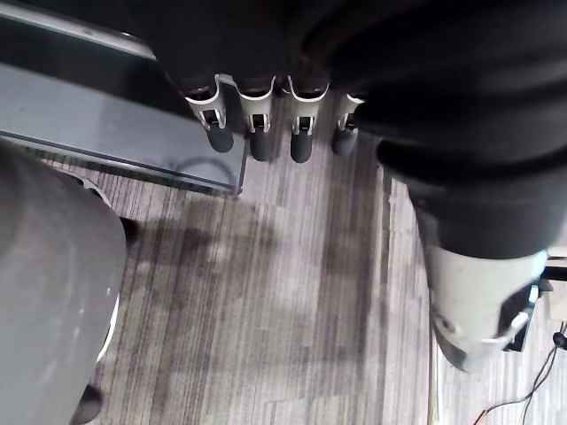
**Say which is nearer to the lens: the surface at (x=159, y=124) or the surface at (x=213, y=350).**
The surface at (x=159, y=124).

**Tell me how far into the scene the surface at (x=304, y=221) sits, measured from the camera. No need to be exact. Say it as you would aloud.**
Seventy-one centimetres.

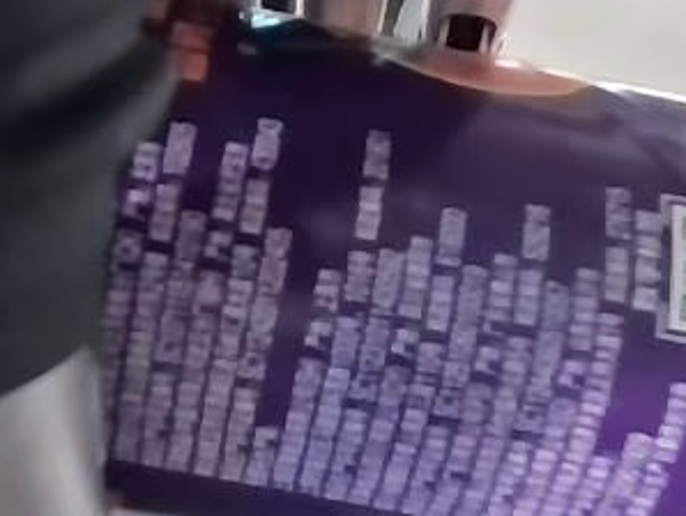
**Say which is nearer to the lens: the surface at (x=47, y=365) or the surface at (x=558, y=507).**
The surface at (x=47, y=365).

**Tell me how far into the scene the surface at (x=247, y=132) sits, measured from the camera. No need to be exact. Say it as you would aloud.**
Eight centimetres.

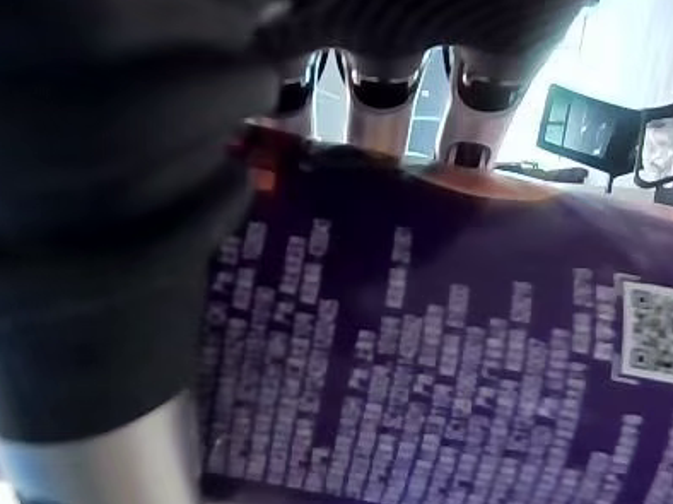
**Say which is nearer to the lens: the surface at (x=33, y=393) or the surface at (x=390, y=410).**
The surface at (x=33, y=393).

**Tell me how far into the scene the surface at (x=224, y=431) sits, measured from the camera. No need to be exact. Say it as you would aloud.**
Eight centimetres.

